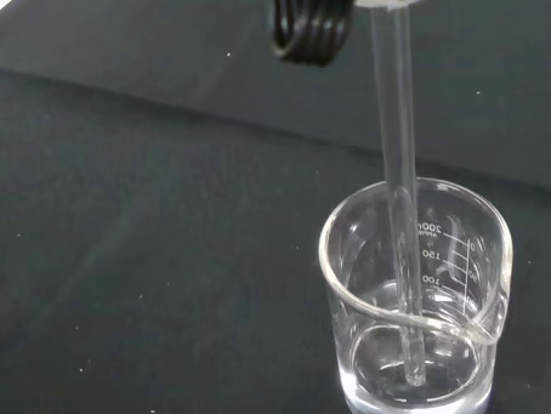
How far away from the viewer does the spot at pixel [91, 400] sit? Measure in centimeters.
about 35.4 cm
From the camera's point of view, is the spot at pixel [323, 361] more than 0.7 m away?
no
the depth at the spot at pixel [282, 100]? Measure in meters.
about 0.493 m
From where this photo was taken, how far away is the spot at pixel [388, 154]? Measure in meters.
about 0.431 m
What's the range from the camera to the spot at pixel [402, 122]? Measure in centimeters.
about 45.5 cm
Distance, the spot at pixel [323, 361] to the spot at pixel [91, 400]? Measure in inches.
about 4.4 in
